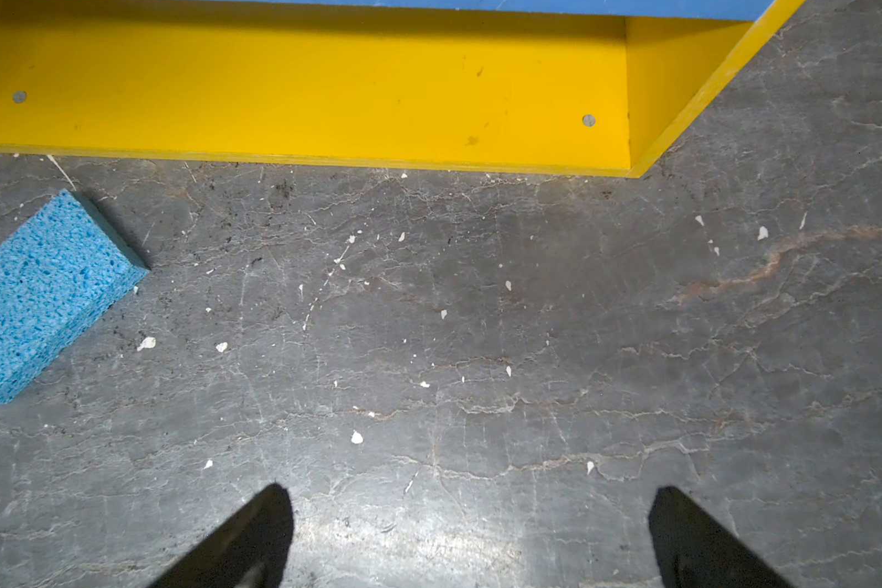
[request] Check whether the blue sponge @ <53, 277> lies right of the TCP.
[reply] no
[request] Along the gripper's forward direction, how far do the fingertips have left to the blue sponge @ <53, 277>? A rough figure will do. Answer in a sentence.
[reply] Measured along the approach axis, the fingertips are short of the blue sponge @ <53, 277> by 0.16m.
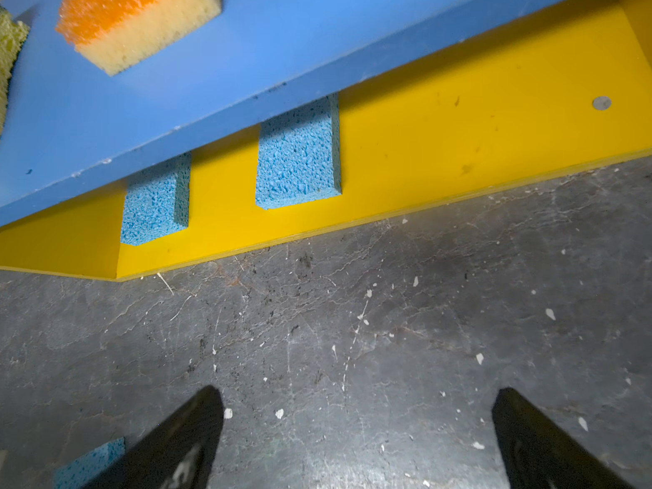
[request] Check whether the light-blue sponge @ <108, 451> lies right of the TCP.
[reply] no
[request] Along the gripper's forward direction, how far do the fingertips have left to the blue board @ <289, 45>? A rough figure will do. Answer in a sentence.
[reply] Measured along the approach axis, the fingertips are short of the blue board @ <289, 45> by 0.05m.
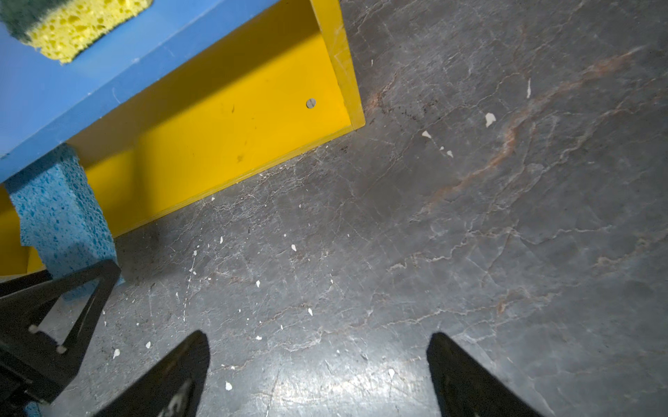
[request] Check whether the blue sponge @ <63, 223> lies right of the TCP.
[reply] no
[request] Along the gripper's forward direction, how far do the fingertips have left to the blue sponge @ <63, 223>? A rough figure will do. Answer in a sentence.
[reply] Measured along the approach axis, the fingertips are short of the blue sponge @ <63, 223> by 0.10m.
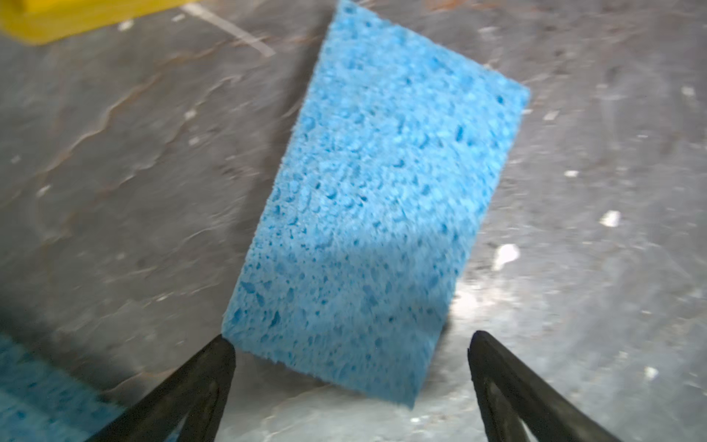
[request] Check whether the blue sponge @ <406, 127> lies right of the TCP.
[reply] yes
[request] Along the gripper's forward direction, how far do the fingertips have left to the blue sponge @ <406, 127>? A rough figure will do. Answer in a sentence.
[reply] Measured along the approach axis, the fingertips are short of the blue sponge @ <406, 127> by 0.03m.
